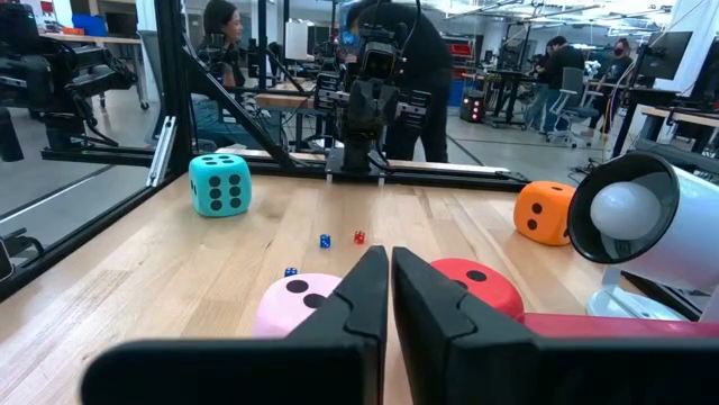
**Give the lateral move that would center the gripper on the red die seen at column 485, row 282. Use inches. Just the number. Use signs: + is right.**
+4

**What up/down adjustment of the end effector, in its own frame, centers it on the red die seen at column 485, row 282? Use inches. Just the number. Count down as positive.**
+5

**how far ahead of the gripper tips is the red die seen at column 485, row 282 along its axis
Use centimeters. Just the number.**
16

